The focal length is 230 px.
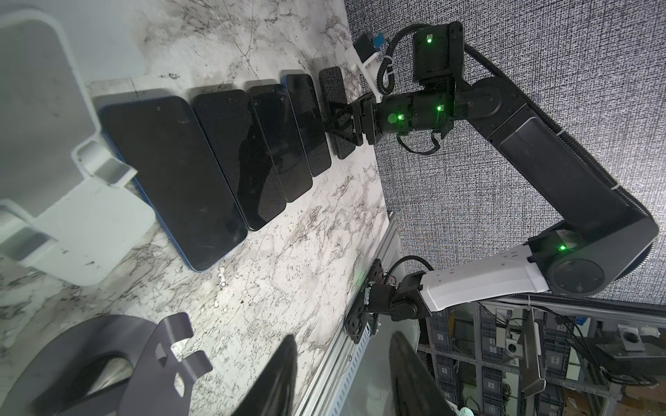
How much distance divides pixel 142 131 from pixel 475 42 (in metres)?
0.62

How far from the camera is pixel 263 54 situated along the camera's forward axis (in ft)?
1.02

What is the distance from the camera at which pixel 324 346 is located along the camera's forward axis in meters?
0.41

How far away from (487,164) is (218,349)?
2.203ft

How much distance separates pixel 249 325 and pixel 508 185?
2.174 feet

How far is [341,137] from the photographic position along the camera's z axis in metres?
0.43

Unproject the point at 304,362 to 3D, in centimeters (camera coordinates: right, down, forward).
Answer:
(-6.0, 21.7, 36.3)

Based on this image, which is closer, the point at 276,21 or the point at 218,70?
the point at 218,70

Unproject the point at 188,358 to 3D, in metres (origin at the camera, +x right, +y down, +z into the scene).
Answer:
(-0.121, 0.106, 0.182)

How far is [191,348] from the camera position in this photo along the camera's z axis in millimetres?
224

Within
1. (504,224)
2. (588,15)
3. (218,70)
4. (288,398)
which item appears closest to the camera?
(288,398)

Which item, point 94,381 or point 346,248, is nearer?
point 94,381

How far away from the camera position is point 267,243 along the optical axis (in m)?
0.31

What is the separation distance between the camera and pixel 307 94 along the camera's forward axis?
379 mm

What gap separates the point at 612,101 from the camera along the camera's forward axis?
1.503ft

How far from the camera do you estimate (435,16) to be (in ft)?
1.68

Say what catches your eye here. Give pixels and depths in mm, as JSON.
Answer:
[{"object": "white stand", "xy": [72, 216], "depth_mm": 156}]

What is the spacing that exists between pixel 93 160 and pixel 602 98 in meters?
0.76
